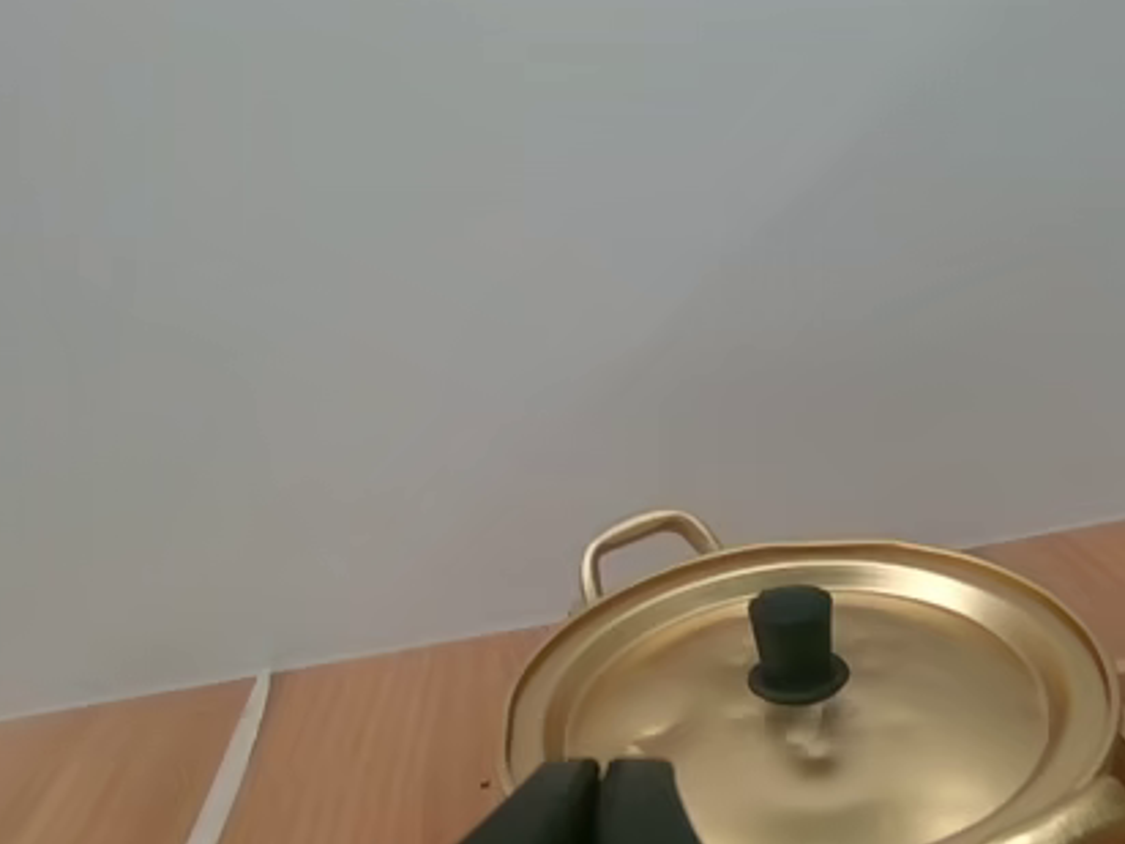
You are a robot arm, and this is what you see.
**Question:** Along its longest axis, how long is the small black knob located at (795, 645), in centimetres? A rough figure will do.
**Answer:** Maybe 3 cm.

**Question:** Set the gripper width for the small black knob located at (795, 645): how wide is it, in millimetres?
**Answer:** About 20 mm across.

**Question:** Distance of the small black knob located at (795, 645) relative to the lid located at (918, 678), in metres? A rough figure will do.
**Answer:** Estimated: 0.04 m.

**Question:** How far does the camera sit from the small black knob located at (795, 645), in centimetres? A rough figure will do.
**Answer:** The small black knob located at (795, 645) sits about 28 cm away.

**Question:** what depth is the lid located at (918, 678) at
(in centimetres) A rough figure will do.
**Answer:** 29 cm, roughly.

